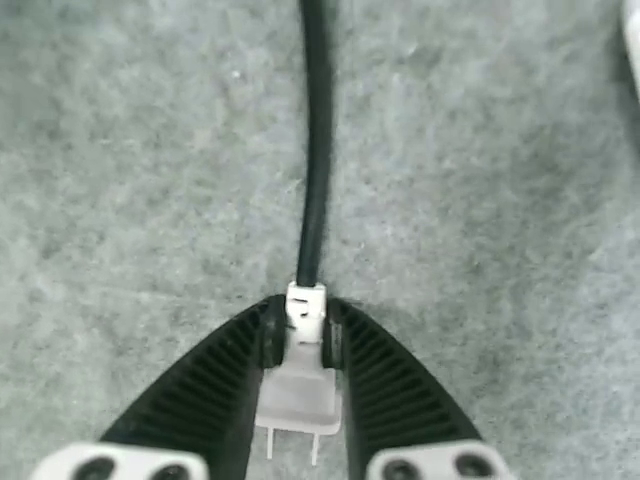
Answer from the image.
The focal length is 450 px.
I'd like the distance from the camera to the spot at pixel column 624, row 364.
Roughly 13.7 centimeters.

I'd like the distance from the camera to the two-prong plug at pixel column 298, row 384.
Roughly 12.2 centimeters.

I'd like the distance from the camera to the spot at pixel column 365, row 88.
Roughly 9.8 centimeters.

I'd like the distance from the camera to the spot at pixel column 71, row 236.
Roughly 10.4 centimeters.

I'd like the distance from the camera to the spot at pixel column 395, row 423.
Roughly 8.5 centimeters.

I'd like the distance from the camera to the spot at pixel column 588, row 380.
Roughly 13.8 centimeters.

